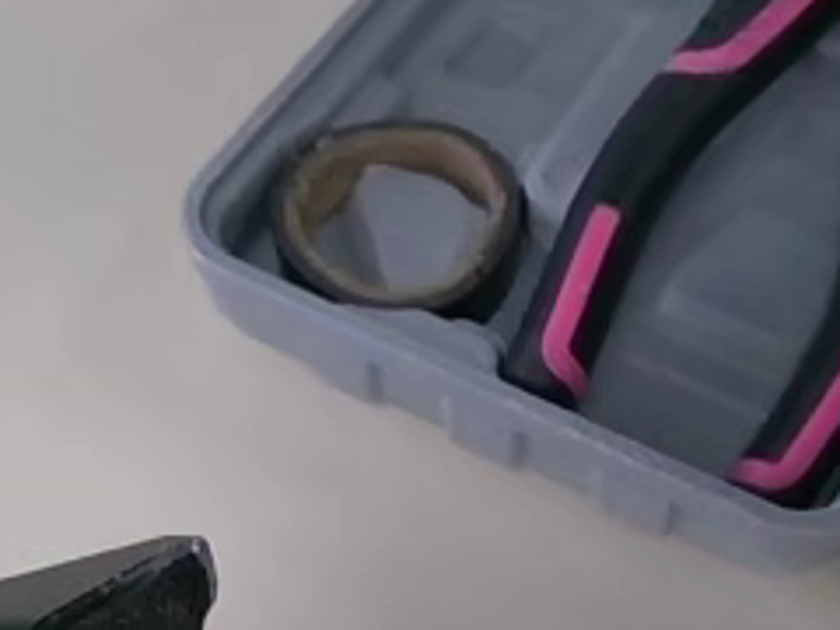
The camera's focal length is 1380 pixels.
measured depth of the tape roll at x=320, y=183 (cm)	23.3
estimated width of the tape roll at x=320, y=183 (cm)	4.1
